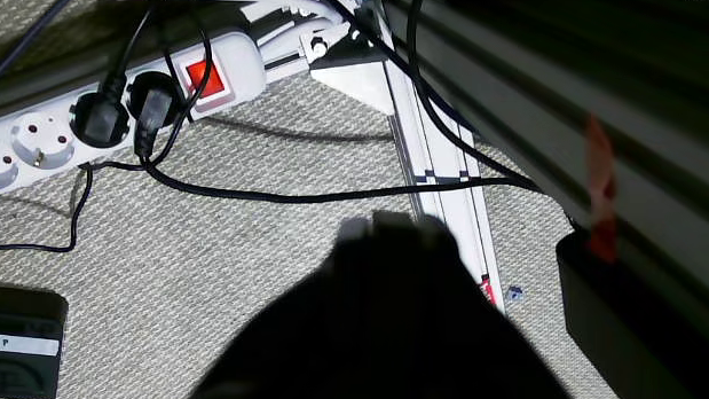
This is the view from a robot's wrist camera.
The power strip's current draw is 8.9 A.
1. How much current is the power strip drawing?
The power strip is drawing 8.9 A.
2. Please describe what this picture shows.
A white power strip with black plugs and cables lies on a grey carpet beside metal rails, with a dark, blurry gripper in the foreground.
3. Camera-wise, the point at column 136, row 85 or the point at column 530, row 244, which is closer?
the point at column 136, row 85
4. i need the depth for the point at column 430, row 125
18.7 inches
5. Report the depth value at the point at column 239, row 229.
19.9 inches
